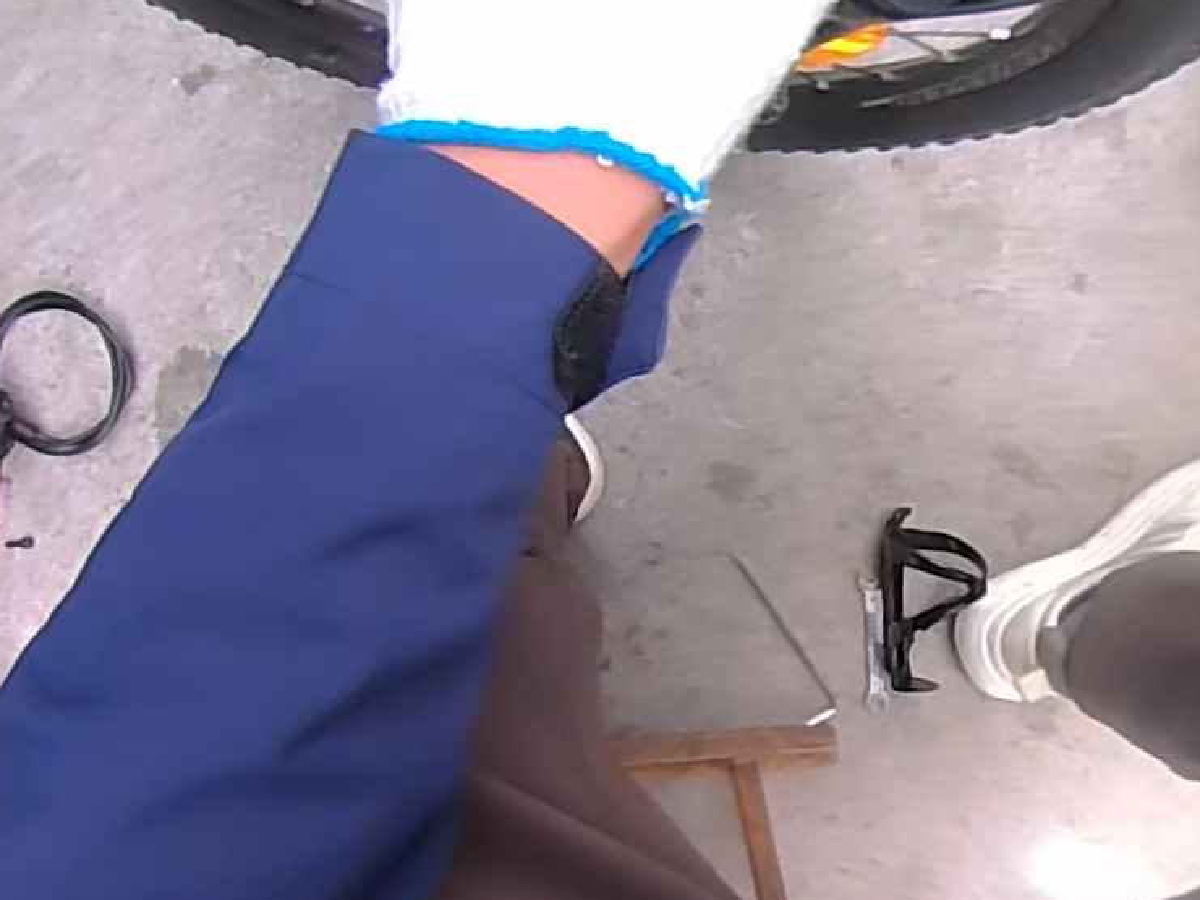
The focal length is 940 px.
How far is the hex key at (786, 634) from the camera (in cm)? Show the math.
Opposite edges: (738, 556), (815, 730)
True span ≈ 15.9 cm
Apparent span = √((815 - 738)² + (730 - 556)²) = 190 px
Distance from the camera = focal length · true span / apparent span = 940 · 15.9 / 190 = 78.7 cm
